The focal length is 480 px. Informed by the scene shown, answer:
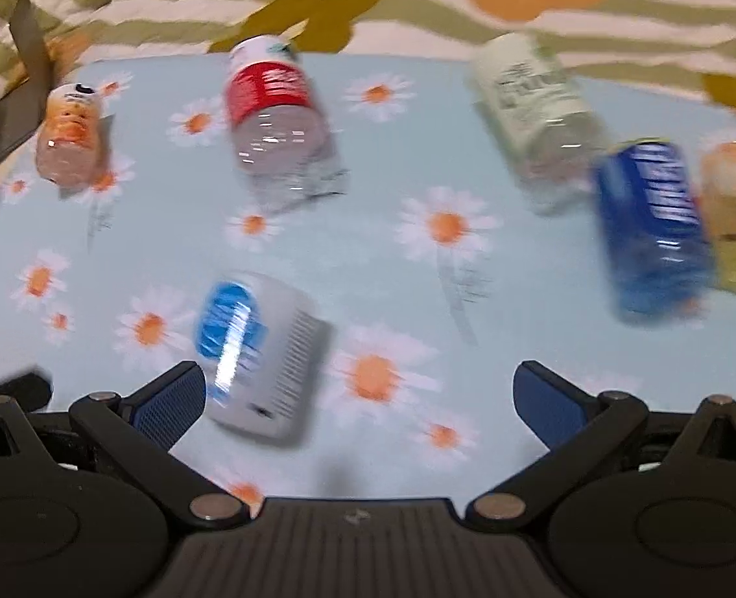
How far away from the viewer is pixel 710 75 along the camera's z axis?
1.360 ft

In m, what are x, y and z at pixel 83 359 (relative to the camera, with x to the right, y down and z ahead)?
(-0.198, 0.047, 0.296)

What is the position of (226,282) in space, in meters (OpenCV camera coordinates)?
(-0.070, -0.007, 0.232)

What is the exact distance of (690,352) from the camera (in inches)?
9.50

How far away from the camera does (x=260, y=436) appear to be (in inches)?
10.32

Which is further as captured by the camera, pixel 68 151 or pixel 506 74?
pixel 68 151

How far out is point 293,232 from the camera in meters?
0.309

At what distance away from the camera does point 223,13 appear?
0.726 metres

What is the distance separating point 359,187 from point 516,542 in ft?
0.928

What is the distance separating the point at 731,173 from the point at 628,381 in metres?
0.141

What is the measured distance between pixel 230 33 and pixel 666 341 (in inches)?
30.36

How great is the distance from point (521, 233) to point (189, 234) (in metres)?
0.222

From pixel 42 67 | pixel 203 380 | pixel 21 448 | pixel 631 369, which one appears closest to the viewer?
pixel 21 448

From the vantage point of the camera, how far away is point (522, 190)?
0.972 feet

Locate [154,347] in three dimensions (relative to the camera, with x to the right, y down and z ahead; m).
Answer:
(-0.138, 0.034, 0.292)

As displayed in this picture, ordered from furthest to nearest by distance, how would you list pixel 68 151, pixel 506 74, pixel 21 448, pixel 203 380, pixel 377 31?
pixel 377 31 → pixel 68 151 → pixel 506 74 → pixel 203 380 → pixel 21 448

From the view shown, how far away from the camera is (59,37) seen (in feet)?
2.665

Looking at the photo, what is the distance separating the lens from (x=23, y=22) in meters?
0.584

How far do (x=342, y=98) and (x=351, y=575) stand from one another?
0.352 meters

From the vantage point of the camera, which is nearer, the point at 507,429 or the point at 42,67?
the point at 507,429

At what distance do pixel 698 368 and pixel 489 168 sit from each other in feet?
0.617

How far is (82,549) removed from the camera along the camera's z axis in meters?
0.045

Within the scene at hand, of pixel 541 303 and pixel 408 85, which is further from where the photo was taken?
pixel 408 85
